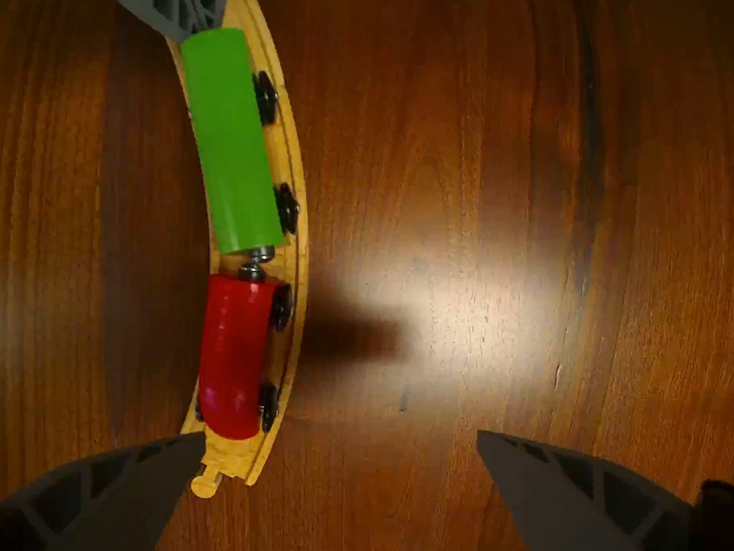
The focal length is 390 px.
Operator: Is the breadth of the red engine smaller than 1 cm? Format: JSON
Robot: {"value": false}
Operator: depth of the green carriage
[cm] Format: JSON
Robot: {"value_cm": 11.9}
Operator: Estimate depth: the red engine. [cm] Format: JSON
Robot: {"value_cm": 13.5}
